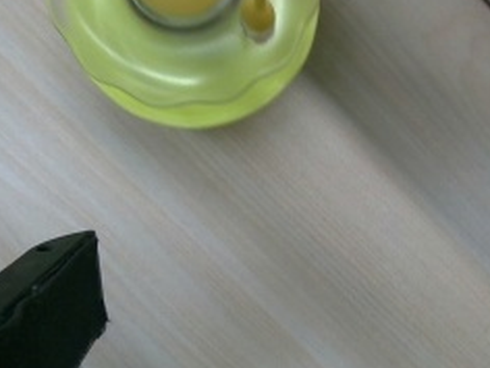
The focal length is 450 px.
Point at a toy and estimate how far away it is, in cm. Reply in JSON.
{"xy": [183, 40], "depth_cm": 14.0}
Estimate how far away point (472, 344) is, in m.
0.202
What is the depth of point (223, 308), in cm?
19.7
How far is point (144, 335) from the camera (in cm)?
19.6
